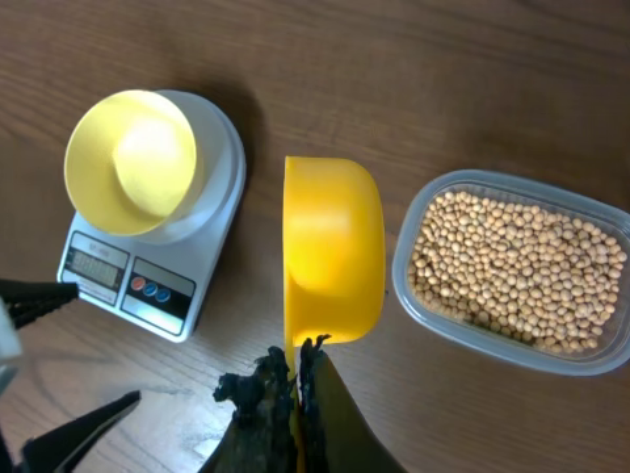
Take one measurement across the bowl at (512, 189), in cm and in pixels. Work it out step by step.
Physical span ≈ 12.3 cm
Edges: (497, 357), (554, 187)
Span in pixels = √((554 - 497)² + (357 - 187)²) = 179 px
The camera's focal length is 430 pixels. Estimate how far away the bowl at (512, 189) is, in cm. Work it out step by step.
Distance from the camera = focal length · physical span / span in pixels = 430 · 12.3 / 179 = 29.5 cm
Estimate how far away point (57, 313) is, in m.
0.440
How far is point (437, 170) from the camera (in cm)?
37.1
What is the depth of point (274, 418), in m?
0.070
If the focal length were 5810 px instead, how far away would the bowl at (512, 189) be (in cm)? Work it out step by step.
Distance from the camera = focal length · physical span / span in pixels = 5810 · 12.3 / 179 = 399.2 cm
